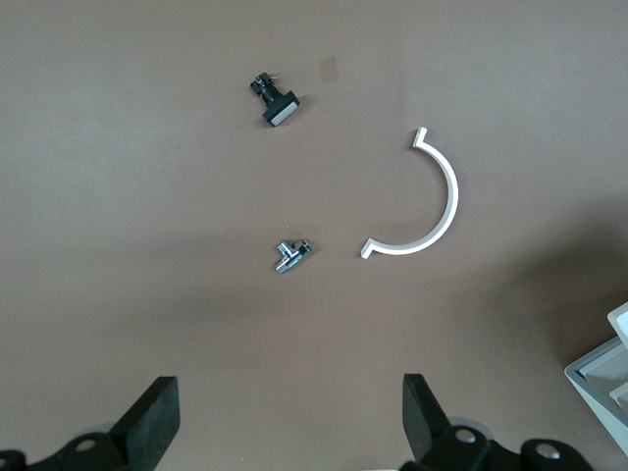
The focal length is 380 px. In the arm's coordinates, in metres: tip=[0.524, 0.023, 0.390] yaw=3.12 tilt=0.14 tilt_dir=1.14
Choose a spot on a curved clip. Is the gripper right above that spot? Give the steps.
Curved clip: at (404, 249)
Spot straight below the gripper: (325, 222)
Offset right in the image ≈ 0.113 m
Offset up in the image ≈ -0.037 m
Image right, in the arm's axes = (cos(yaw), sin(yaw)) = (cos(3.12), sin(3.12)) = (-1.000, 0.022)
Image up, in the arm's axes = (-sin(yaw), cos(yaw)) = (-0.022, -1.000)
Move = offset right × image right + offset up × image up = 0.113 × (-1.000, 0.022) + (-0.037) × (-0.022, -1.000) = (-0.112, 0.039) m
Goal = tip + move = (0.524, 0.023) + (-0.112, 0.039) = (0.412, 0.062) m
Length of the move = √((-0.112)² + 0.039²) = 0.119 m
Lined up (within 0.02 m)? 0.119 ≥ 0.02, so no
